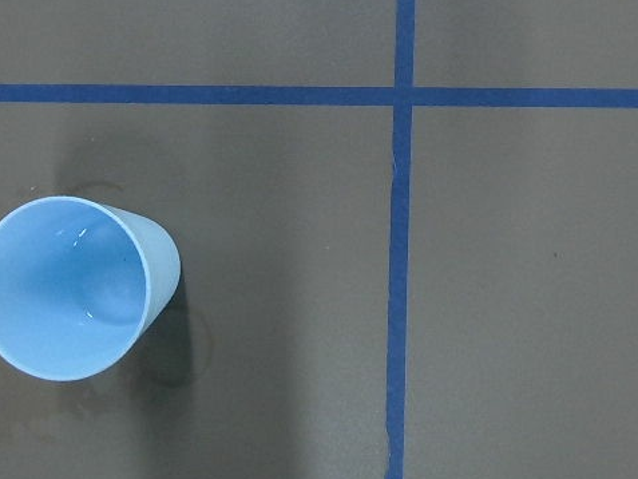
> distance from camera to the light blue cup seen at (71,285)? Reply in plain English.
About 0.329m from the camera.
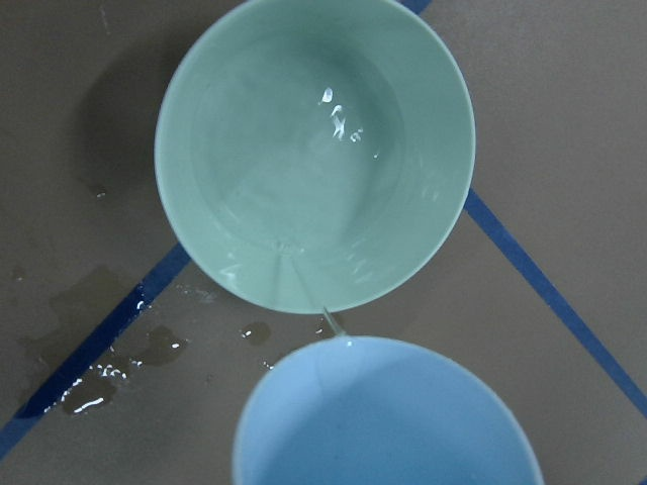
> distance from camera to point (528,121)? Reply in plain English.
About 0.237m from the camera.
